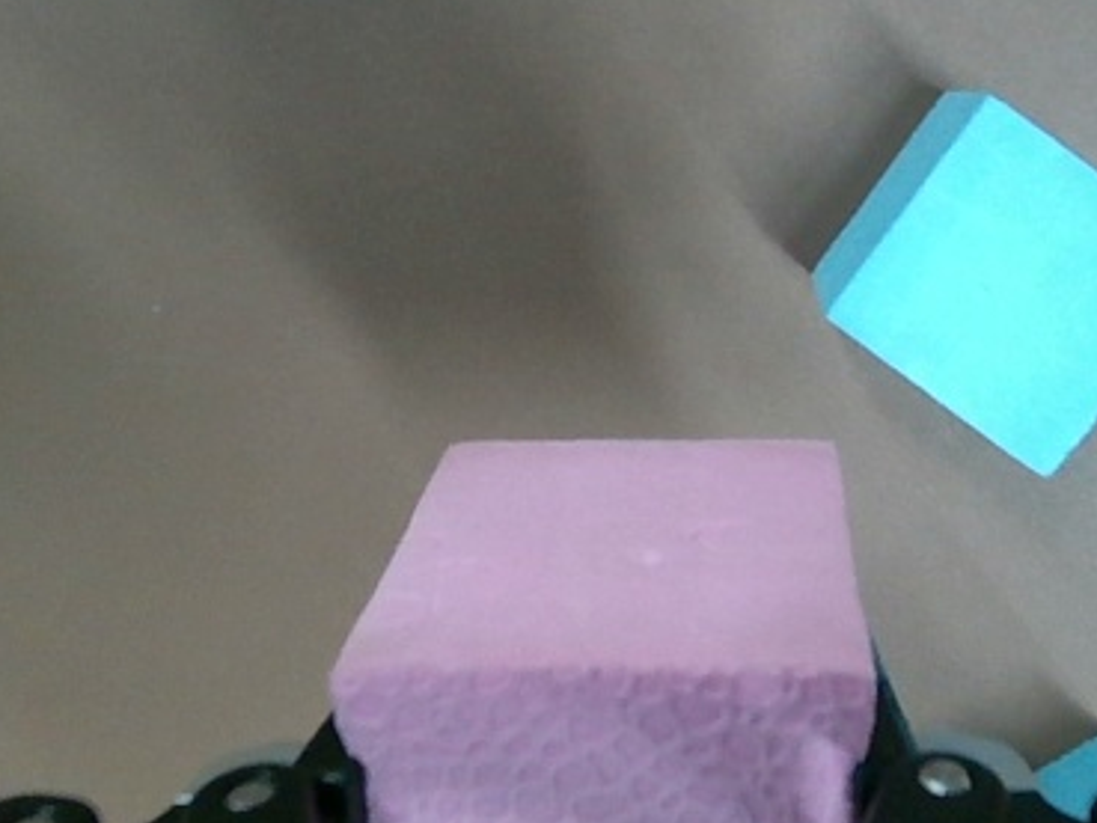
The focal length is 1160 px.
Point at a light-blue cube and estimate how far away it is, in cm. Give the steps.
Pixel: (991, 271)
Edges: (925, 388), (1090, 167)
Span in pixels = sqrt((1090 - 925)**2 + (388 - 167)**2) = 276 px
Actual span ~ 5.8 cm
Depth = focal length * actual span / span in pixels = 1160 * 5.8 / 276 = 24.4 cm
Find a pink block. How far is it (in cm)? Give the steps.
Pixel: (602, 681)
Edges: (334, 699), (872, 699)
Span in pixels = 872 - 334 = 538 px
Actual span ~ 5.7 cm
Depth = focal length * actual span / span in pixels = 1160 * 5.7 / 538 = 12.3 cm
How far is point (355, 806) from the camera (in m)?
0.119
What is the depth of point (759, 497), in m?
0.160
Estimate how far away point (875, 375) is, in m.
0.305
